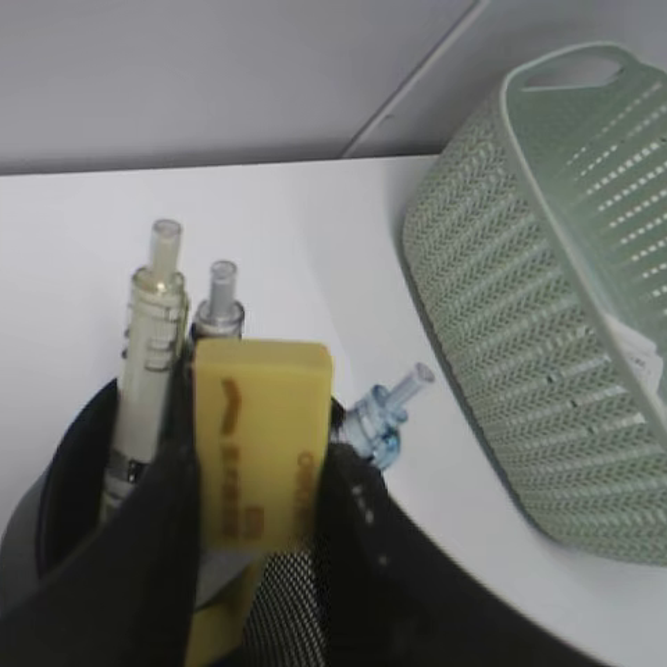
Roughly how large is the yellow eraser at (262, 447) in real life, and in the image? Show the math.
Actual span ≈ 3.4 cm
Edges: (262, 341), (262, 550)
Apparent span = 550 - 341 = 209 px
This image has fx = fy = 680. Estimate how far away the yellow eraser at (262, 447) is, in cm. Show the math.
Depth = focal length · actual span / apparent span = 680 · 3.4 / 209 = 11.1 cm
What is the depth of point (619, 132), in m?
0.354
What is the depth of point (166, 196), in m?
0.292
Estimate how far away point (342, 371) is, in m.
0.289
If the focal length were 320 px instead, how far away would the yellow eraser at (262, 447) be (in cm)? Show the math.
Depth = focal length · actual span / apparent span = 320 · 3.4 / 209 = 5.2 cm
